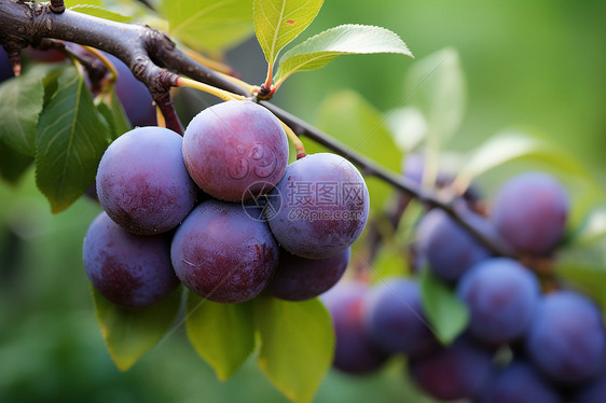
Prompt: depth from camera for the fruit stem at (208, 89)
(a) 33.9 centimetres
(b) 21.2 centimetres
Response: (a) 33.9 centimetres

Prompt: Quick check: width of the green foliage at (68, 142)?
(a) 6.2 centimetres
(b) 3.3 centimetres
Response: (b) 3.3 centimetres

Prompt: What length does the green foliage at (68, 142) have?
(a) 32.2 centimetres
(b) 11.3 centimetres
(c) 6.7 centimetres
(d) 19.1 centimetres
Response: (c) 6.7 centimetres

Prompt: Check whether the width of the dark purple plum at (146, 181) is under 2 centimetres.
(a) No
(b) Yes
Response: (a) No

